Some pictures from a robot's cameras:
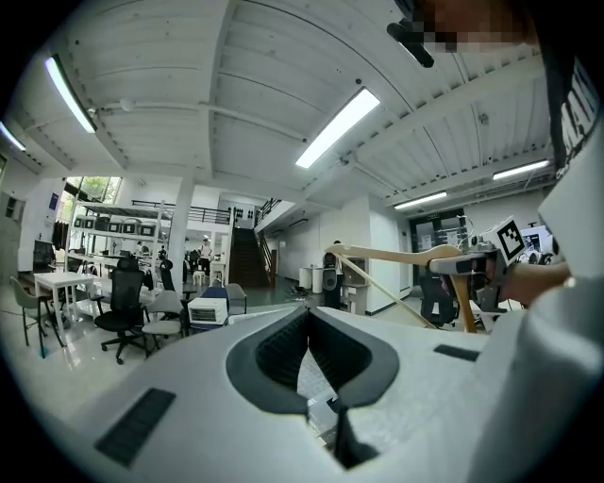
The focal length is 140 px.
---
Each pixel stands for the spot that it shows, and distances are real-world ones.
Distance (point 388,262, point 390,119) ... 3.05 m
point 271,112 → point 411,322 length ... 3.99 m
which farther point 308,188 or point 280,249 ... point 280,249
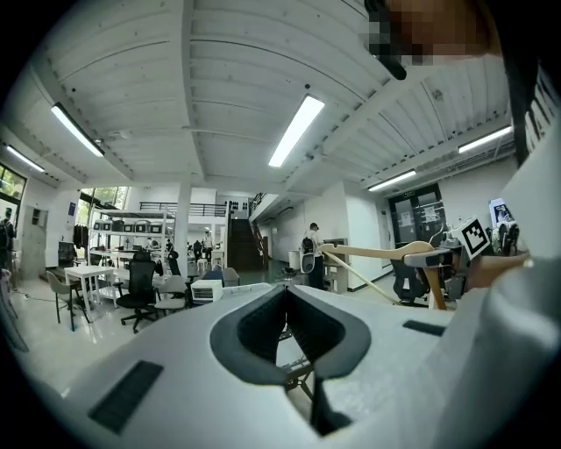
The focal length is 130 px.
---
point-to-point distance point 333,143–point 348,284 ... 3.02 m
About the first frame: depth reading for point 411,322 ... 2.13 m
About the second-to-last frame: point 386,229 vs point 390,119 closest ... point 390,119
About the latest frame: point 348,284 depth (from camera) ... 2.82 m
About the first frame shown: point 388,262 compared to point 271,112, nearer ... point 271,112
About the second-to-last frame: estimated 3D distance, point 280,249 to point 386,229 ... 4.26 m
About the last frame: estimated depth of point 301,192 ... 3.64 m
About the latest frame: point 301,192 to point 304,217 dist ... 1.24 m
